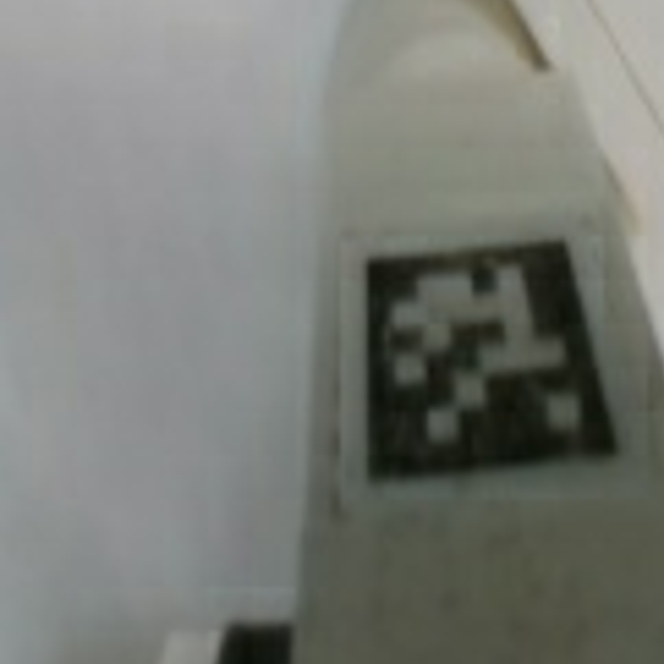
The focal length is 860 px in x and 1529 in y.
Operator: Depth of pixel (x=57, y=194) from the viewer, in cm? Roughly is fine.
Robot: 14cm.
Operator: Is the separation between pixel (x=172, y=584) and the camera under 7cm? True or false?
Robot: False.
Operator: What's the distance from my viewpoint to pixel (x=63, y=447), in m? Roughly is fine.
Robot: 0.16m.
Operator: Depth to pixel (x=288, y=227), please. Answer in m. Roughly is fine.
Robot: 0.15m.
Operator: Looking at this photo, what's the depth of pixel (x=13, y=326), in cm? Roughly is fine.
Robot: 15cm.
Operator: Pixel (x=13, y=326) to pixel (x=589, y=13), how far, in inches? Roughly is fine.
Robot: 4in.
